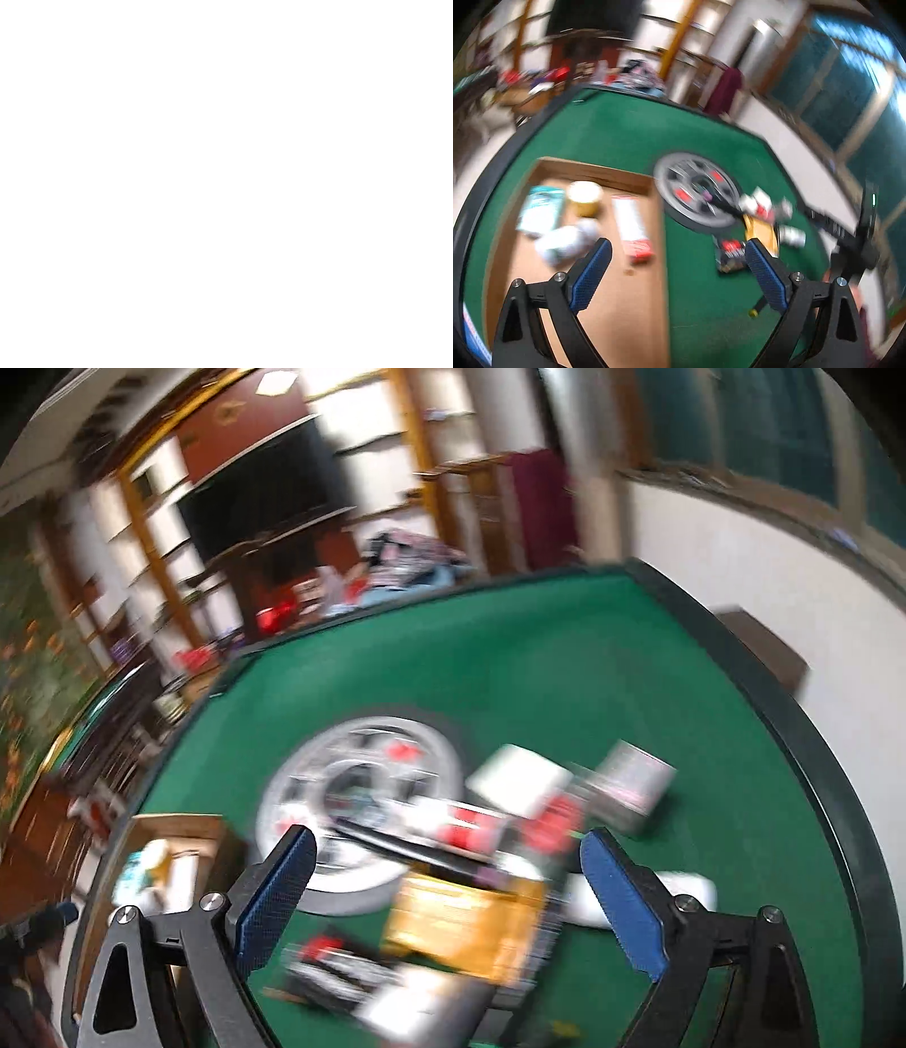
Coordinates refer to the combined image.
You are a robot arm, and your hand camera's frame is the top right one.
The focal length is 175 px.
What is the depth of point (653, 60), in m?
1.680
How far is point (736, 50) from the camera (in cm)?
139.3
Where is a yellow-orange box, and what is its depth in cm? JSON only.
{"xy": [760, 231], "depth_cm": 30.1}
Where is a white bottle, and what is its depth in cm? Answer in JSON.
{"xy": [566, 241], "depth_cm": 15.9}
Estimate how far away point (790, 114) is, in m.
1.343
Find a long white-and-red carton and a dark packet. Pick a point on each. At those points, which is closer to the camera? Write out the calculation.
Long white-and-red carton: at (633, 227), depth ≈ 21.2 cm
Dark packet: at (730, 252), depth ≈ 24.5 cm
Comparison: 21.2 < 24.5
Answer: long white-and-red carton
